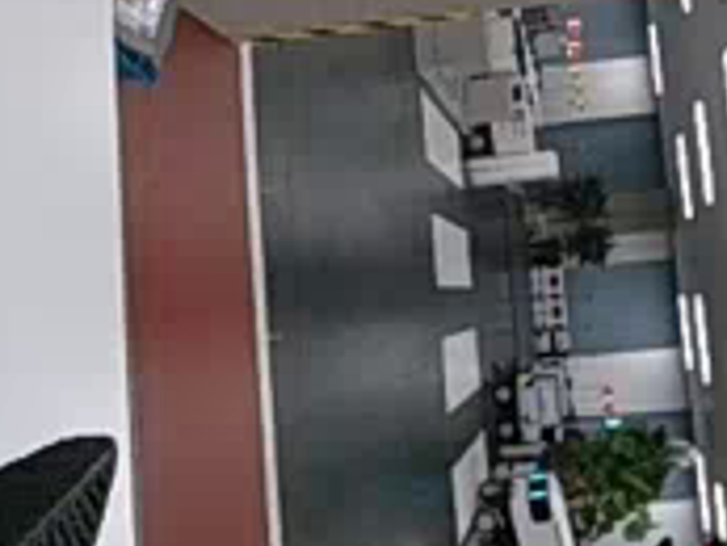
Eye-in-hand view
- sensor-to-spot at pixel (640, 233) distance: 32.7 ft
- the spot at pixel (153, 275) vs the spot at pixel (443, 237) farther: the spot at pixel (443, 237)
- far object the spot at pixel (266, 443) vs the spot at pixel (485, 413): the spot at pixel (485, 413)
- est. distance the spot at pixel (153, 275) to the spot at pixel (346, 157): 7.3 ft
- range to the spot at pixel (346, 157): 15.7 ft
